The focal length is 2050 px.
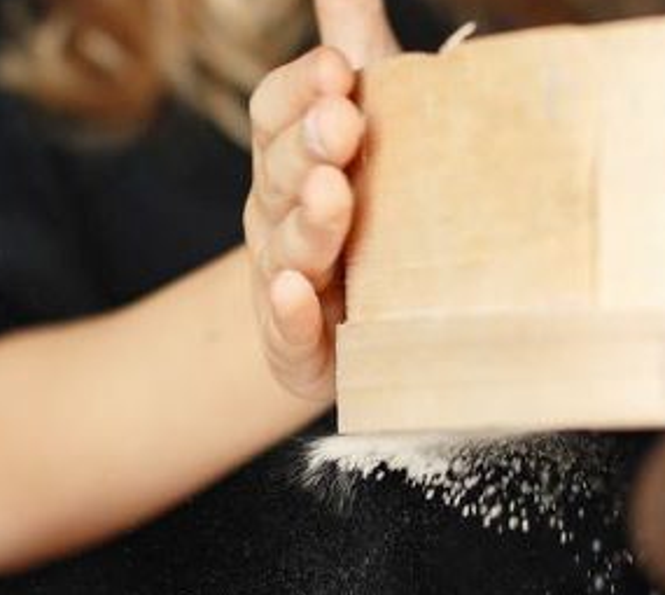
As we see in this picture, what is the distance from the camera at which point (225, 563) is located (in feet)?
2.19

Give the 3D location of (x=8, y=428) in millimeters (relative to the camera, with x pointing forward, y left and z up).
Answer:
(817, 130, -52)

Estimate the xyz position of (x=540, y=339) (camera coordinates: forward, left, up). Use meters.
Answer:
(0.51, -0.05, -0.01)

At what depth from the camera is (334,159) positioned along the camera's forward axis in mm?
544

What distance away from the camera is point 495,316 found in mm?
516

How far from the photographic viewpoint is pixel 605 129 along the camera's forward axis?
19.5 inches

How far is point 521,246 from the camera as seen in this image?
51cm

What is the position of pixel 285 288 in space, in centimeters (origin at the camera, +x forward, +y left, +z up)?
(56, 1, 0)

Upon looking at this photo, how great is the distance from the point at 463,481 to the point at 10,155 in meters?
0.34

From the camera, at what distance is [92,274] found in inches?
33.0

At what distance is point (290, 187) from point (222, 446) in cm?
15

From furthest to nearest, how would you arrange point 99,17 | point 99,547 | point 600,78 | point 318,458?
point 99,17
point 99,547
point 318,458
point 600,78

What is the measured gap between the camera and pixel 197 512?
677 millimetres

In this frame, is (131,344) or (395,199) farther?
(131,344)

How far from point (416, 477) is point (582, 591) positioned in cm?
12

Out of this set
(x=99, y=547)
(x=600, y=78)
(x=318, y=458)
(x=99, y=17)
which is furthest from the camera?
(x=99, y=17)

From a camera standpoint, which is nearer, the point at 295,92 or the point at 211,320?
the point at 295,92

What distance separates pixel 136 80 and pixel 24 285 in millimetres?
101

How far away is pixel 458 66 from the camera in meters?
0.52

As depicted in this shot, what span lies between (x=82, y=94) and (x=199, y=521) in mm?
279

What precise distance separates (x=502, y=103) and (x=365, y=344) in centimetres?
8

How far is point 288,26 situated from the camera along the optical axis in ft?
2.76
